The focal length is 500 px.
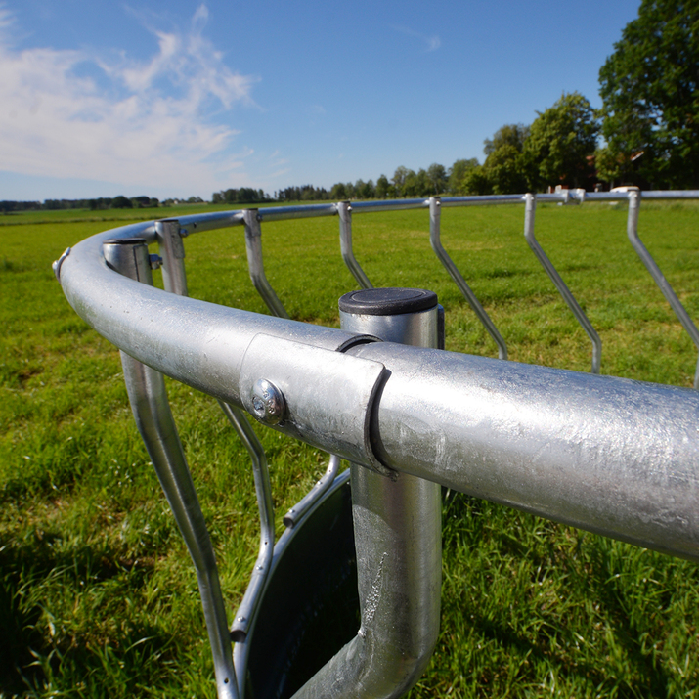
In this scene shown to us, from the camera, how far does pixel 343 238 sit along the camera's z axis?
207cm

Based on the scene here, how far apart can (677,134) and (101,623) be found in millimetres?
46210

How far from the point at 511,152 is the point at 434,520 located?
70877mm

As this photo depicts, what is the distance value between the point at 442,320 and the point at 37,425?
343 centimetres

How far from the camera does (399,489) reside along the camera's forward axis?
1.62ft

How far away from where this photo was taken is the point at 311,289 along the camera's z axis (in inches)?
329

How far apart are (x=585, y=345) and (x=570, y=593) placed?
357 centimetres

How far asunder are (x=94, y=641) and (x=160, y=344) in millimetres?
1769

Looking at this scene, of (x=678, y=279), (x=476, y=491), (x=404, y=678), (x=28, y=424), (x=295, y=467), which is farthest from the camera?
(x=678, y=279)

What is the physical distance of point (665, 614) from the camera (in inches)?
68.6

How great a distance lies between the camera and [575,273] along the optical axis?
941cm

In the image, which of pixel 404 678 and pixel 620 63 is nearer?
pixel 404 678

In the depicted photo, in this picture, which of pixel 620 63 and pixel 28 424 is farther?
pixel 620 63

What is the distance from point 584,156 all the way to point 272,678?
6562cm

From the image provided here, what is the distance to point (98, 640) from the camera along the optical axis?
1731mm

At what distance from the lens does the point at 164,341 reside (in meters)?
0.45

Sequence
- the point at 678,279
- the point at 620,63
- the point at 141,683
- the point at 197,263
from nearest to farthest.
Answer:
1. the point at 141,683
2. the point at 678,279
3. the point at 197,263
4. the point at 620,63

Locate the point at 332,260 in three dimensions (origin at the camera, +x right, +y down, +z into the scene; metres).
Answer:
(-0.42, -2.25, 12.73)

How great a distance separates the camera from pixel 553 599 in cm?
180

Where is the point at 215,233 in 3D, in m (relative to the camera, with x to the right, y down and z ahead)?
(-7.13, -6.19, 26.80)

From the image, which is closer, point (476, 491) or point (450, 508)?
point (476, 491)

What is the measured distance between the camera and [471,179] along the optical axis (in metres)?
66.6

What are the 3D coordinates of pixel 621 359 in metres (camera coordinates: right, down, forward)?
(2.39, 0.09, 4.43)
